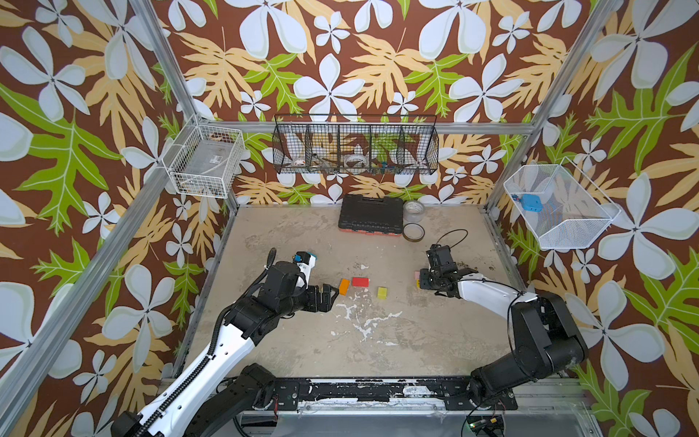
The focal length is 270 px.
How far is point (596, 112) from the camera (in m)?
0.723
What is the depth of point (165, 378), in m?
0.790
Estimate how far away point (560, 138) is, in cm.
84.9
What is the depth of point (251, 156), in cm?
106.4
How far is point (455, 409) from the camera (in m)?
0.736
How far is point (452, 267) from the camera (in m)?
0.743
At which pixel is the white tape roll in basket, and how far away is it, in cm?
(352, 160), 100.2 cm
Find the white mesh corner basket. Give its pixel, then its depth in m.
(563, 210), 0.831 m
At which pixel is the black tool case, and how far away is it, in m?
(359, 213), 1.149 m
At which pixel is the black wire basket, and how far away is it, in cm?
(318, 143), 99.1 cm
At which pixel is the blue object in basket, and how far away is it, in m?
(531, 202), 0.873 m
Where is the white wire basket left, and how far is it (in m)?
(205, 160), 0.878 m
